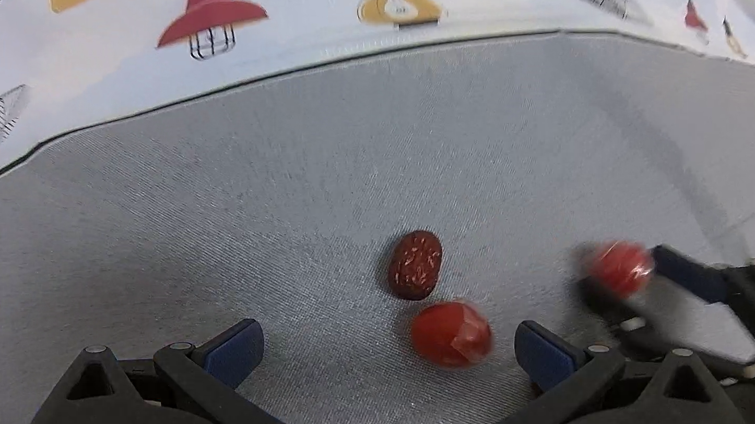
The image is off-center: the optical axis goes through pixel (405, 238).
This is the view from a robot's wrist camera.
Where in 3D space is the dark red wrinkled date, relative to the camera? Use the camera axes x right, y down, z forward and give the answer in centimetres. [1.0, 1.5, 16.6]
